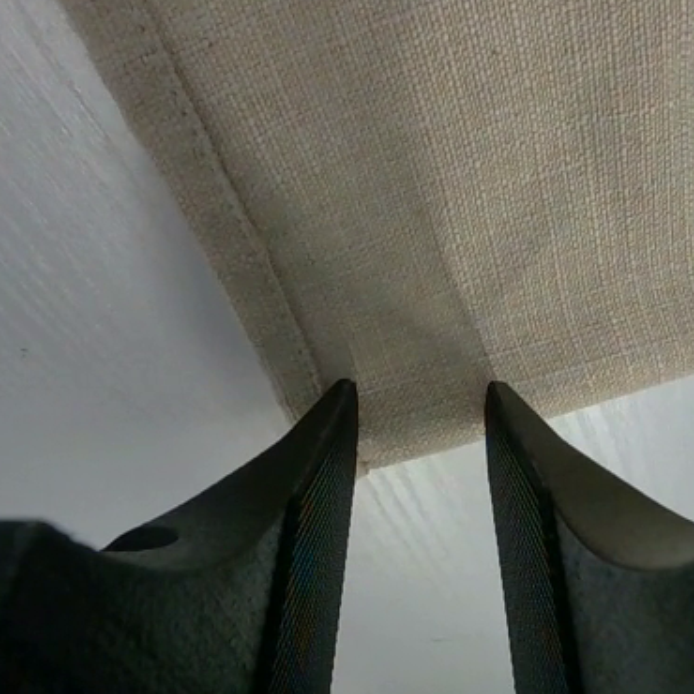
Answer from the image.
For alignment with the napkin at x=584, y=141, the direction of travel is right.
